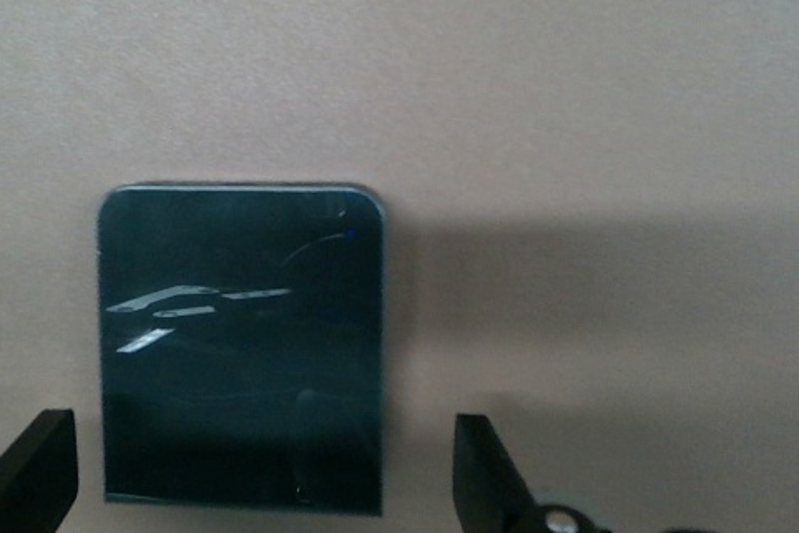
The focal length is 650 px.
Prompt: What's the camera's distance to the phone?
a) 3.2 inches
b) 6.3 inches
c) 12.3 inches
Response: b

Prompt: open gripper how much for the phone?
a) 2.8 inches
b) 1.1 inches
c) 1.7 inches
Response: a

